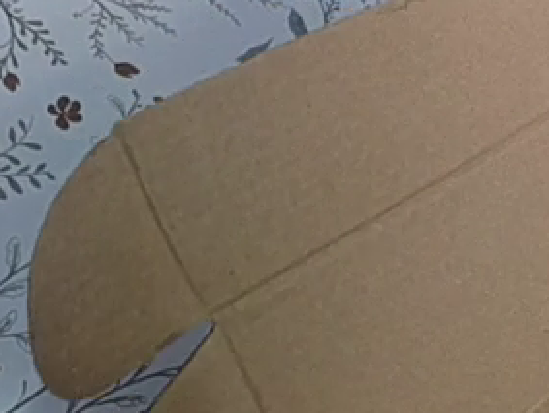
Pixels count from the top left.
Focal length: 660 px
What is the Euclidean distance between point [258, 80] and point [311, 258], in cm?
4.4 cm

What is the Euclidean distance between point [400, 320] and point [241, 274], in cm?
5.1 cm

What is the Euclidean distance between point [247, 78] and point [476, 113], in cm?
6.8 cm

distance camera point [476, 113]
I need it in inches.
6.8 in

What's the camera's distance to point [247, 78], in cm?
14.0 cm

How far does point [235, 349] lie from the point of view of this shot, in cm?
15.0 cm

